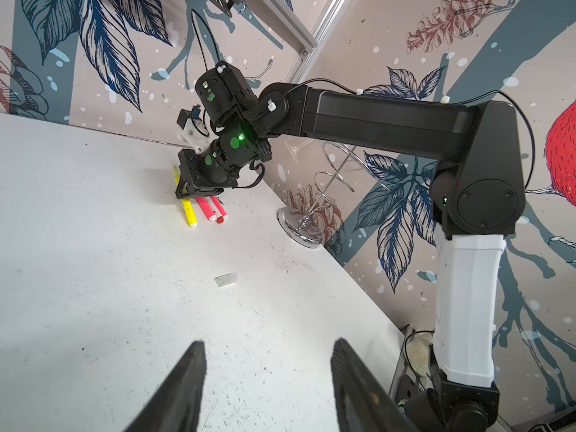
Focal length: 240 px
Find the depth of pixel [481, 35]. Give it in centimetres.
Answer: 57.0
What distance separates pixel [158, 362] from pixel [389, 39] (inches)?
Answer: 32.7
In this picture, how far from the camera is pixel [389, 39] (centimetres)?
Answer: 66.8
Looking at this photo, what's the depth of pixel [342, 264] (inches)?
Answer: 31.1
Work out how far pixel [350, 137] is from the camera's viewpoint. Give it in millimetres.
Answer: 303
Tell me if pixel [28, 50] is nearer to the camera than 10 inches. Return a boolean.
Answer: false
